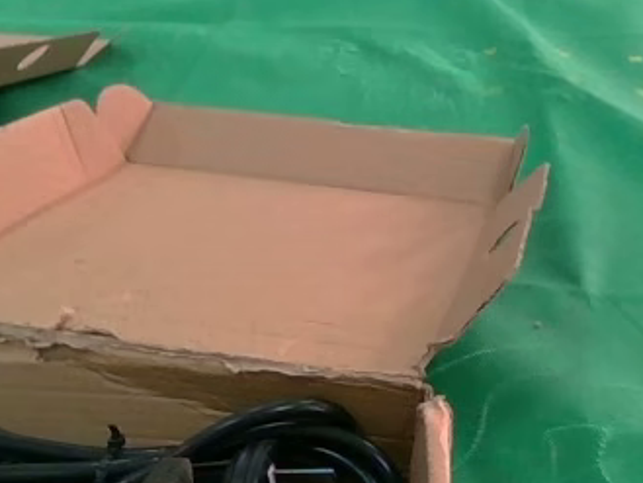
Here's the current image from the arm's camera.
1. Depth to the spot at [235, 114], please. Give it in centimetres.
About 47.7 centimetres.
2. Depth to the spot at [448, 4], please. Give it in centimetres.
About 63.6 centimetres.
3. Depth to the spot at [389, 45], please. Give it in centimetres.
About 58.1 centimetres.
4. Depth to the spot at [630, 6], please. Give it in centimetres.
About 61.0 centimetres.
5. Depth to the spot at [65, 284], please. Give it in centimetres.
About 34.8 centimetres.
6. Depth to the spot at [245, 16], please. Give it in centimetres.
About 64.7 centimetres.
